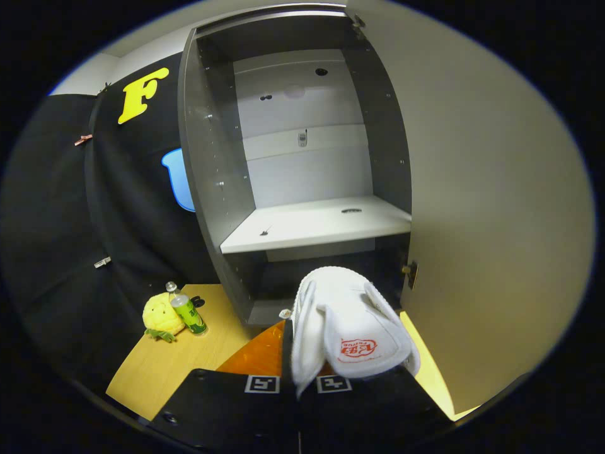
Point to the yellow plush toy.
[161, 314]
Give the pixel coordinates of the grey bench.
No grey bench in view, so I can't say.
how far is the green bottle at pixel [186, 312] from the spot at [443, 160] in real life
Approximately 631 mm.
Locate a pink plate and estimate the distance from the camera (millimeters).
I can't find the pink plate in this picture.
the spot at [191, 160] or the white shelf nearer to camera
The spot at [191, 160] is closest.
